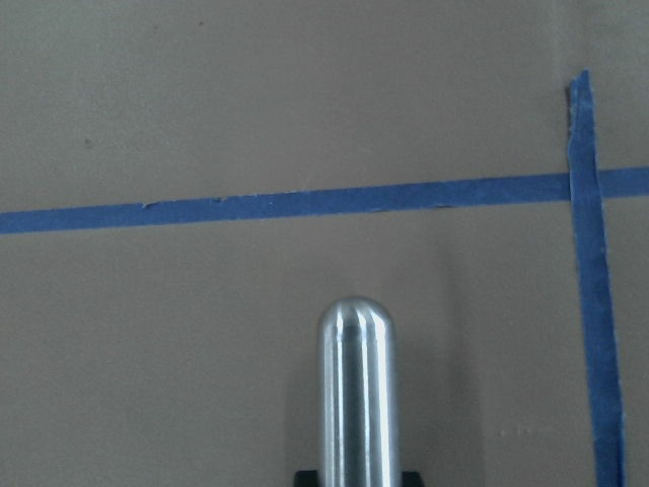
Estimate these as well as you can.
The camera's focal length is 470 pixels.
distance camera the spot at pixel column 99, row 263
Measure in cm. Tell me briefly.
Close to 19.7 centimeters.
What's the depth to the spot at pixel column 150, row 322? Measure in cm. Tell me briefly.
Somewhere near 18.9 centimeters.
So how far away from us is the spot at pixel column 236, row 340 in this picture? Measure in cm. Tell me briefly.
The spot at pixel column 236, row 340 sits about 18.1 centimeters away.
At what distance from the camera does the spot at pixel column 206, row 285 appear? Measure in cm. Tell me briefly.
The camera is 18.6 centimeters from the spot at pixel column 206, row 285.
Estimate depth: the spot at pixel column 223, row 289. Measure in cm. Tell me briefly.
About 18.5 centimeters.
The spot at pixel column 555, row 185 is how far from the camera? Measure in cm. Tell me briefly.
Around 16.5 centimeters.
